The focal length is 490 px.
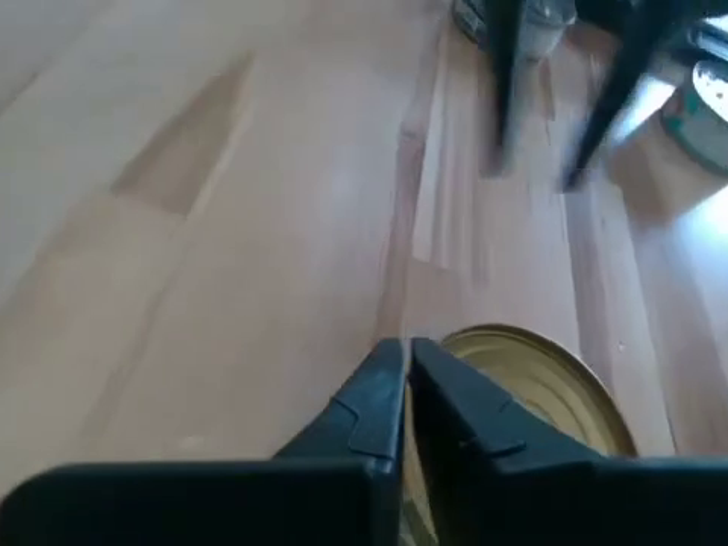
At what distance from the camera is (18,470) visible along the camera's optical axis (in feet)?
0.437

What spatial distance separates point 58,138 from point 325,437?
0.190m

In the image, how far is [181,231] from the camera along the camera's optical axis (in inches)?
7.46

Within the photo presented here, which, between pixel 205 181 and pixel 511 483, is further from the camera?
pixel 205 181

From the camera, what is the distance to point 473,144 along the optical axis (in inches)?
11.13

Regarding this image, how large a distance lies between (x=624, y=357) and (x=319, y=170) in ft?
0.552

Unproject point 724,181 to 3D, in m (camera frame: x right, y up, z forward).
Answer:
(0.266, 0.068, 0.360)

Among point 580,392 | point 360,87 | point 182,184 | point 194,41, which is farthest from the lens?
point 360,87

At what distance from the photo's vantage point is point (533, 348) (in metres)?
0.180

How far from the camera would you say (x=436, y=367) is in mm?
86

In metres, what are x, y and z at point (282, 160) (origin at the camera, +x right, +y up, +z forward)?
(-0.037, 0.052, 0.227)

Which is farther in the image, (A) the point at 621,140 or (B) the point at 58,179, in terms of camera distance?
(A) the point at 621,140

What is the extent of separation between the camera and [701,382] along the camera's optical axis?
23.8cm

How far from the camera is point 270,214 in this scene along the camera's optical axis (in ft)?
0.683

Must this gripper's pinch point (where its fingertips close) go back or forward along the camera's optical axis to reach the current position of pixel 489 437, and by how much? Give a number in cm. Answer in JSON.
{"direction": "back", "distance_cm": 4.6}

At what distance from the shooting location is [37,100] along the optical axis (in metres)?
0.200

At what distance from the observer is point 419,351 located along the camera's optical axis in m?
0.095

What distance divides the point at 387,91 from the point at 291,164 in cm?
9.1

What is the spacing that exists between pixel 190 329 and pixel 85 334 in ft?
0.105

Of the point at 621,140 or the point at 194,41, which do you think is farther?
the point at 621,140

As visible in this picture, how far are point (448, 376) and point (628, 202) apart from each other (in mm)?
274

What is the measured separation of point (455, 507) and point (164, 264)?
0.144 m

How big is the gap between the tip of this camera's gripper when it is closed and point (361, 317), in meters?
0.087

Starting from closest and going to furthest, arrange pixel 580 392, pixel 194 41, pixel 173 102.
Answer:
pixel 580 392
pixel 173 102
pixel 194 41

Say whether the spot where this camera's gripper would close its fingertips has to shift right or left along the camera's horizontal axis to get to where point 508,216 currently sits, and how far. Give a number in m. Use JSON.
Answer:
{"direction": "right", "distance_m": 0.065}

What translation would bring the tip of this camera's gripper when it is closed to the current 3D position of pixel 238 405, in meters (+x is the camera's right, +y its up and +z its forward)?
(-0.052, -0.025, 0.053)

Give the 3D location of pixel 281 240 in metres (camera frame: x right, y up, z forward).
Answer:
(-0.034, 0.013, 0.203)
